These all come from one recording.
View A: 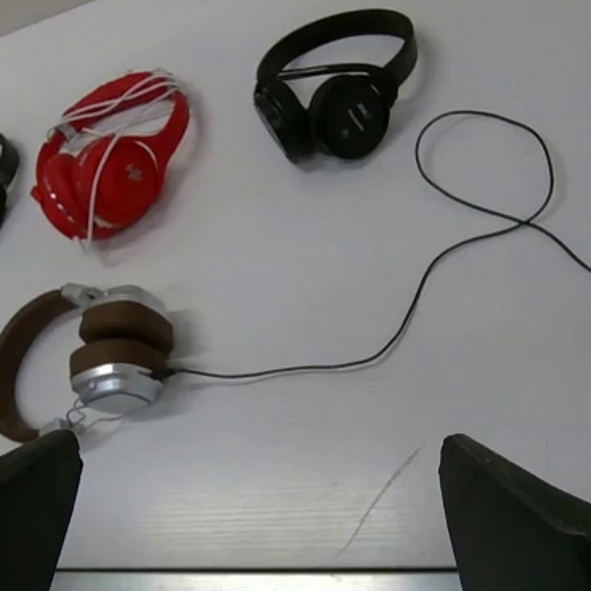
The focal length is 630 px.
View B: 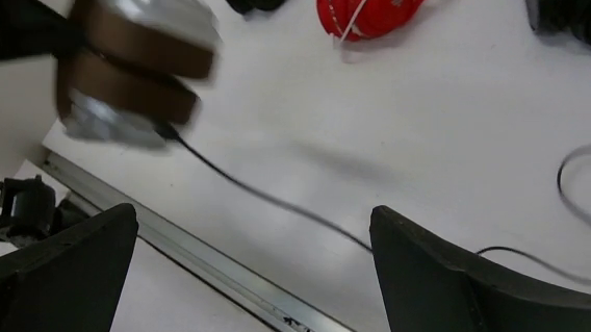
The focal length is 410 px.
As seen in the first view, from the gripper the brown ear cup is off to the left.
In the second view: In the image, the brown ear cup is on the left.
